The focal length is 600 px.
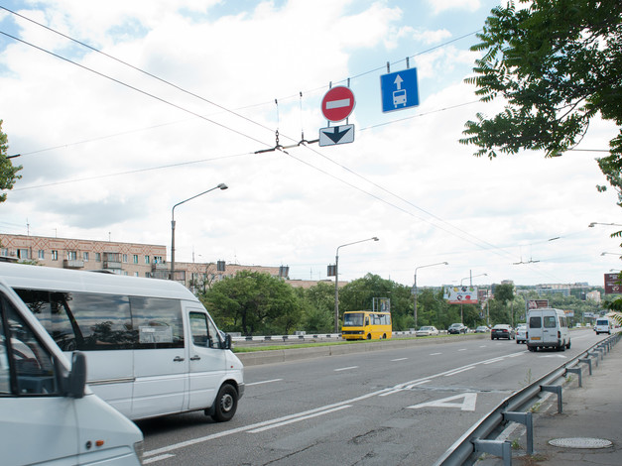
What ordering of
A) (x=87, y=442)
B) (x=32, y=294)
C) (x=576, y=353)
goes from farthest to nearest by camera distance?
(x=576, y=353), (x=32, y=294), (x=87, y=442)

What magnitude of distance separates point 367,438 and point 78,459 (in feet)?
19.6

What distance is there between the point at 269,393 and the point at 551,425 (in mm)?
6047

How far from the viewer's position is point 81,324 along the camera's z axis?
7.36m

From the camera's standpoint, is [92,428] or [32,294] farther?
[32,294]

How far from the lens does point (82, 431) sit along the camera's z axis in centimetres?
332

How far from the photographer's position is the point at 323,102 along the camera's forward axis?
499 inches

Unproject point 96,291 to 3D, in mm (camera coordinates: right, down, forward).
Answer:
(-2791, 756, 7665)

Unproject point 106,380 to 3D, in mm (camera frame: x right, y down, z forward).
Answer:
(-2578, 1859, 7432)

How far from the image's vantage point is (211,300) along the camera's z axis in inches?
2529

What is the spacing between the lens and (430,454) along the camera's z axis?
7673 mm

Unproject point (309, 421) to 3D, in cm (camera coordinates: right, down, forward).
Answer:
(-4, 306, 977)

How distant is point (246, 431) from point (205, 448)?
126cm

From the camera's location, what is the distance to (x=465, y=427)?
954 centimetres

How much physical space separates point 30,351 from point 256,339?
52.3 metres

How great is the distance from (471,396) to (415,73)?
7.11 meters

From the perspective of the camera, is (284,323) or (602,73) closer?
(602,73)

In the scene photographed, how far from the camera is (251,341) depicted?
1984 inches

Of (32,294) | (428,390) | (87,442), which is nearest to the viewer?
(87,442)

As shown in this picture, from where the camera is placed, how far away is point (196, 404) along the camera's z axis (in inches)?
353

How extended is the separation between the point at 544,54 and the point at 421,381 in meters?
11.3

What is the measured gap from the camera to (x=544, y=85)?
7.52 m

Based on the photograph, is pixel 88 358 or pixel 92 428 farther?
pixel 88 358
